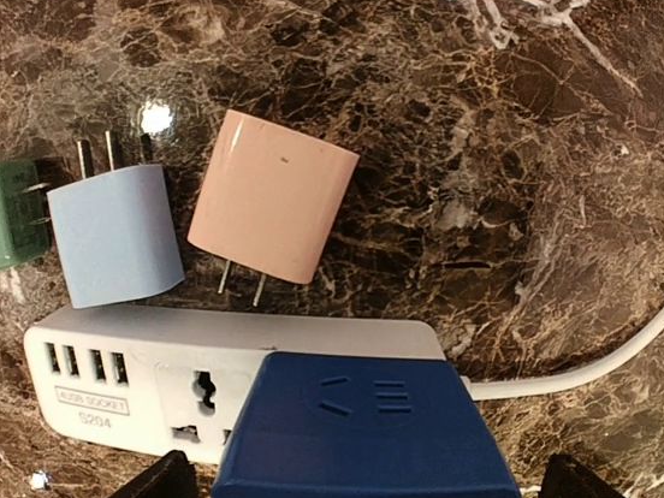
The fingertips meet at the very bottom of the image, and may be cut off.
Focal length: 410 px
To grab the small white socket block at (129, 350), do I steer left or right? Left, no doubt.
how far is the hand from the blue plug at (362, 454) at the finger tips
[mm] That's about 24 mm.
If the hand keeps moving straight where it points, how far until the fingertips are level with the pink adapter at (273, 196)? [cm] About 4.9 cm.
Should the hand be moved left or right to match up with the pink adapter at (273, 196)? Should be left.
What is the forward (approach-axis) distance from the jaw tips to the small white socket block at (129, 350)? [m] It's 0.034 m.
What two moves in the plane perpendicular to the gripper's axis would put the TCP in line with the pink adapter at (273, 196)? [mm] It's 27 mm left and 58 mm up.
